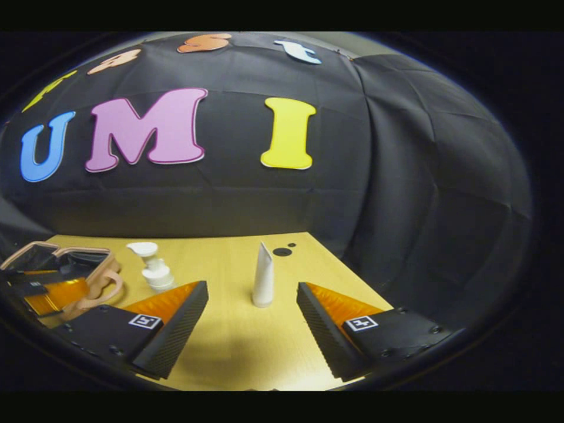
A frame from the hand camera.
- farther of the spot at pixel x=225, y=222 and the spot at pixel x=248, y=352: The spot at pixel x=225, y=222
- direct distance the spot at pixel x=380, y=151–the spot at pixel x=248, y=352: 78.9 centimetres
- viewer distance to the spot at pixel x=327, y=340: 7.7 centimetres
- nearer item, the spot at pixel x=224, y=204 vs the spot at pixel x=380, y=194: The spot at pixel x=224, y=204
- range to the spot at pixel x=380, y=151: 63.0 centimetres
